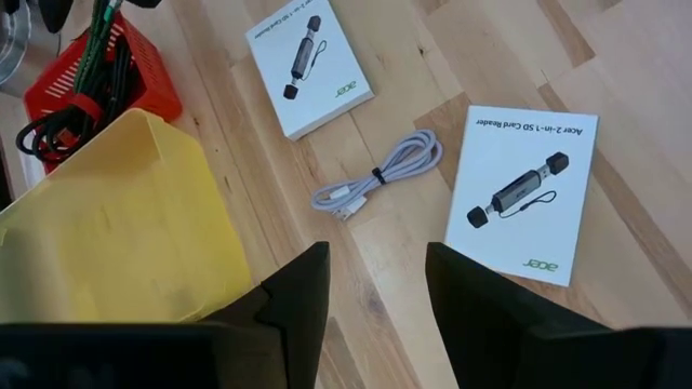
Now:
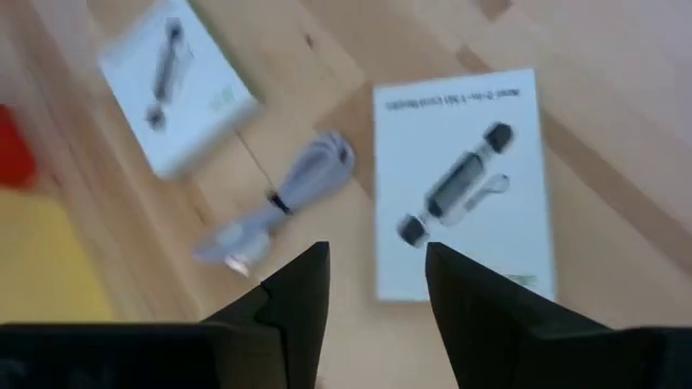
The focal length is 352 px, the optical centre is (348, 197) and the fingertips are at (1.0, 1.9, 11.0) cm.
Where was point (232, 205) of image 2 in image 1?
[338, 167]
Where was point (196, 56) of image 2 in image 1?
[328, 46]
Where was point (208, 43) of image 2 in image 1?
[341, 39]
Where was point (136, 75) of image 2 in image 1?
[278, 52]
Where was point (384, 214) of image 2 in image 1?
[457, 202]
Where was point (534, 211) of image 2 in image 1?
[569, 221]
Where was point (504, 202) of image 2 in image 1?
[548, 210]
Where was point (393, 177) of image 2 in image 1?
[471, 177]
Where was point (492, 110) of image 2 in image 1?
[557, 142]
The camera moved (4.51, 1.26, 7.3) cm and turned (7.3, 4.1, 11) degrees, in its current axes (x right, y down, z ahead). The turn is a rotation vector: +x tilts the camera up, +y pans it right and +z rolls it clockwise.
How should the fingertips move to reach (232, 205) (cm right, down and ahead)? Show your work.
In image 1: (338, 167)
Lens distortion: small
Corrected for the turn = (338, 167) rotated by (-7.3, -4.1, -11) degrees = (312, 217)
Disparity in x = 312 - 232 = 80 px
Pixels from centre = 312 - 348 = -36 px
Depth = (focal length * move right - pixels from centre * move ahead) / disparity = (352 * 4.51 - (-36) * 7.3) / 80 = (1587.52 - (-262.8)) / 80 = 1850.32 / 80 = 23.1 cm
Right of the camera = (x - centre x) * depth / focal length = (232 - 348) * 23.1 / 352 = -7.6 cm
Down from the camera = (y - centre y) * depth / focal length = (205 - 197) * 23.1 / 352 = 0.5 cm
From the fingertips = (right, down, depth) - fingertips = (-7.6, 0.5, 23.1) - (1.0, 1.9, 11.0) = (-8.6, -1.4, 12.1) cm
Would closing now pinch that exact spot? no
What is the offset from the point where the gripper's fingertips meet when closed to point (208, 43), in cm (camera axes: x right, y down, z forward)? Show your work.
In image 1: (341, 39)
Lens distortion: small
Corrected for the turn = (341, 39) rotated by (-7.3, -4.1, -11) degrees = (292, 95)
Disparity in x = 292 - 208 = 84 px
Pixels from centre = 292 - 348 = -56 px
Depth = (focal length * move right - pixels from centre * move ahead) / disparity = (352 * 4.51 - (-56) * 7.3) / 84 = (1587.52 - (-408.8)) / 84 = 1996.32 / 84 = 23.8 cm
Right of the camera ~ -9.6 cm
Down from the camera ~ -10.6 cm
From the fingertips = (right, down, depth) - fingertips = (-9.6, -10.6, 23.8) - (1.0, 1.9, 11.0) = (-10.6, -12.5, 12.8) cm
Would closing now pinch that exact spot? no
